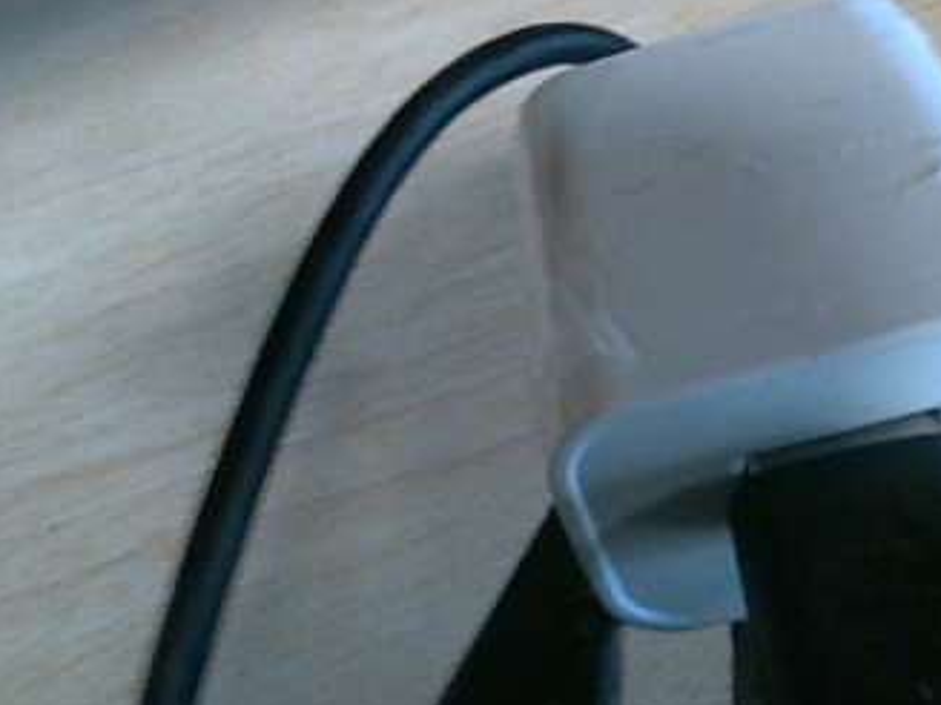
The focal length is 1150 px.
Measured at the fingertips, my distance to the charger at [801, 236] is 0.034 metres.
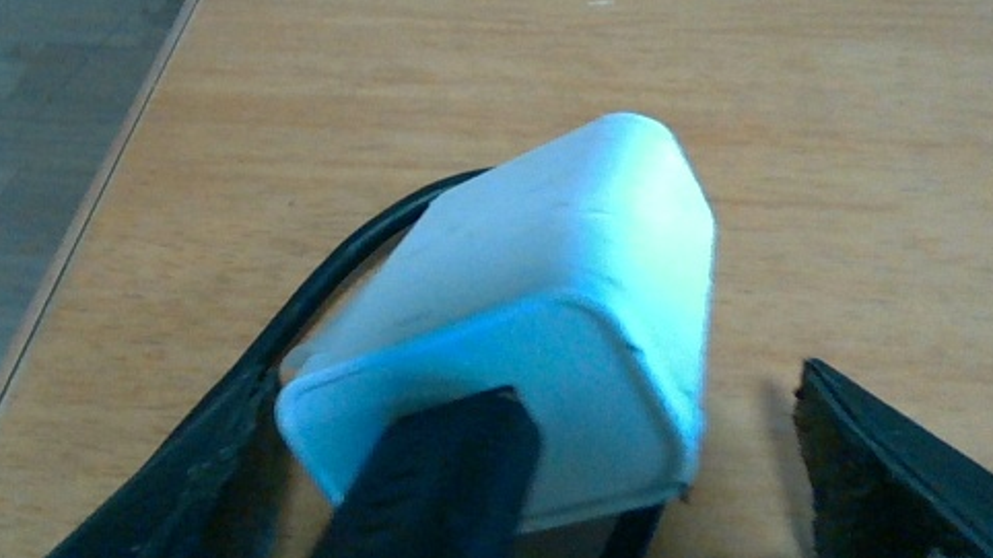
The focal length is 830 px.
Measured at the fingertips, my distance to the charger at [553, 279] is 0.029 metres.
